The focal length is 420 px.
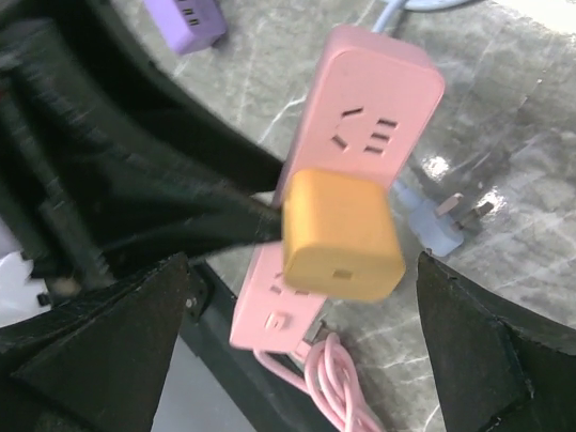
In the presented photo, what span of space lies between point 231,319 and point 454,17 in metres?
0.368

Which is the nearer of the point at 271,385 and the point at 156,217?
the point at 156,217

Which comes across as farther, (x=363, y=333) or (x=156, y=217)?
(x=363, y=333)

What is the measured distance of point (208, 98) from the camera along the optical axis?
433 millimetres

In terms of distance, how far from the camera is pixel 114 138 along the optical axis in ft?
0.438

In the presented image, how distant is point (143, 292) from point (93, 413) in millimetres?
33

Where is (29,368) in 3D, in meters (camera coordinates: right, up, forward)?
(-0.043, -0.025, 0.073)

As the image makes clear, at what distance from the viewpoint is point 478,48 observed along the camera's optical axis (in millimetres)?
249

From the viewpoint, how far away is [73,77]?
12.4 centimetres

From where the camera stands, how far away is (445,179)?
0.280 meters

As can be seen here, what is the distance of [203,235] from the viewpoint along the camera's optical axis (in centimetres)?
18.1

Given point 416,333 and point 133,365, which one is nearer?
point 133,365

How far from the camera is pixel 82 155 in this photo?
0.456 feet

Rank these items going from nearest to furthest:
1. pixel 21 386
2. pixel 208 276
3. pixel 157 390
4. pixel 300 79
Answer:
pixel 21 386 < pixel 157 390 < pixel 300 79 < pixel 208 276

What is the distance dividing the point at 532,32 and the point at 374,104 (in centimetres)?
14.7

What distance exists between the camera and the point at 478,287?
108 mm

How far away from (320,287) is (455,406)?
0.062 m

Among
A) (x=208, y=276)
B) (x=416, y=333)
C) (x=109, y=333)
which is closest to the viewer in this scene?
(x=109, y=333)

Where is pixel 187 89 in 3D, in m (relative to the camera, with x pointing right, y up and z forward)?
(-0.107, 0.136, 0.454)

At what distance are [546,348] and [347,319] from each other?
30.5 cm

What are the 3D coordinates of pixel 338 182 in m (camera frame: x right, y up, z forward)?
(0.020, 0.013, 0.166)

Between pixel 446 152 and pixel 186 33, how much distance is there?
0.794 ft

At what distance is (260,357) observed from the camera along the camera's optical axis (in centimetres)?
36.5
